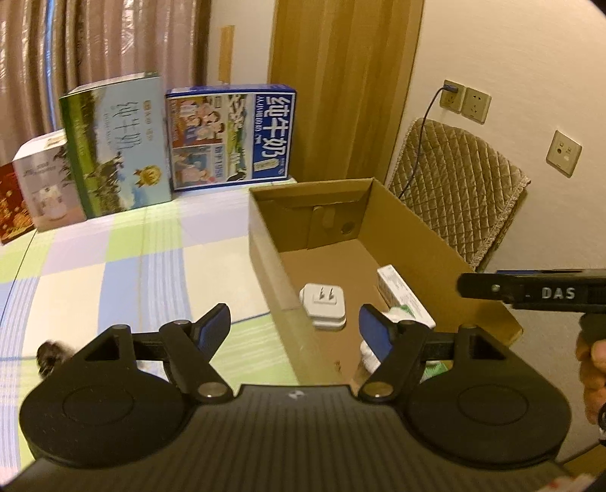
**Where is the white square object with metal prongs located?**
It is inside the open brown box.

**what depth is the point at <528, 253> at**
About 22.7 in from the camera.

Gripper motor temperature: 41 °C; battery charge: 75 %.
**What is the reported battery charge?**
75 %

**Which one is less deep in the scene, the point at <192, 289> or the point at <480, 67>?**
The point at <192, 289> is in front.

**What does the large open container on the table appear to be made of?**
It appears to be made of cardboard.

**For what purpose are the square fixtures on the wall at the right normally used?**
They are normally used to supply electrical power to devices that are plugged into them.

